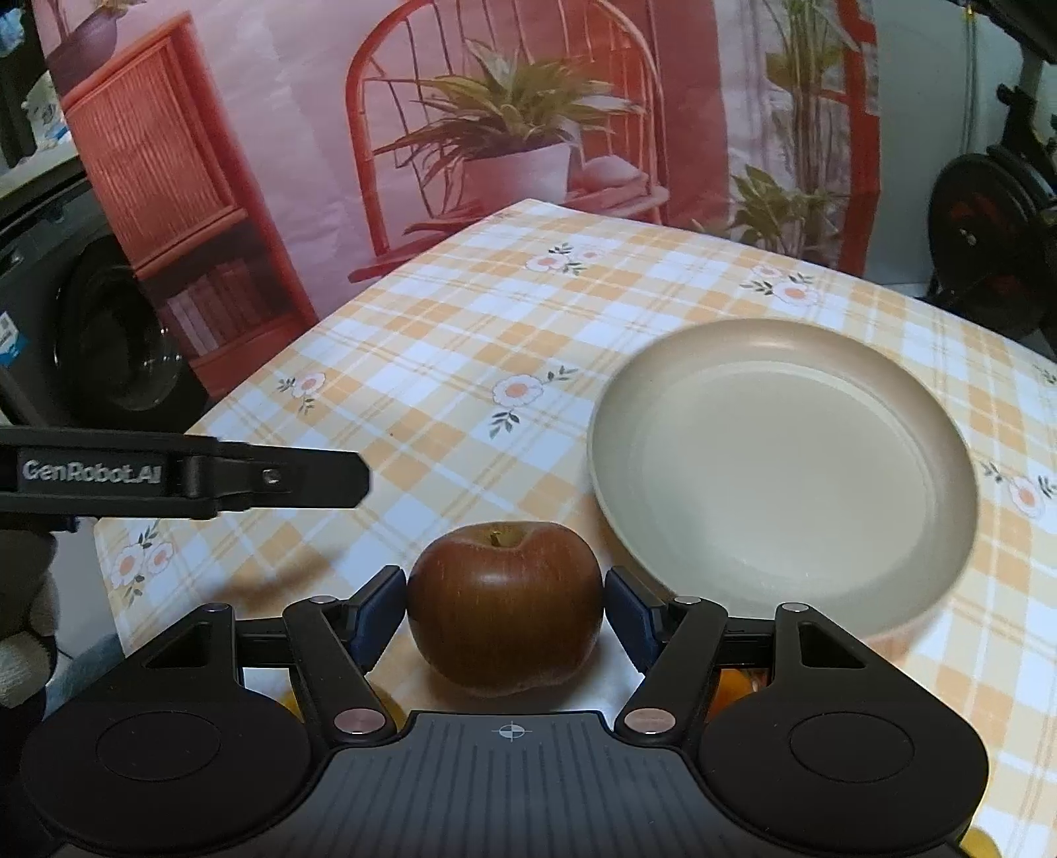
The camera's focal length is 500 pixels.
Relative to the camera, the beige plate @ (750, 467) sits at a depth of 21.5 centimeters.
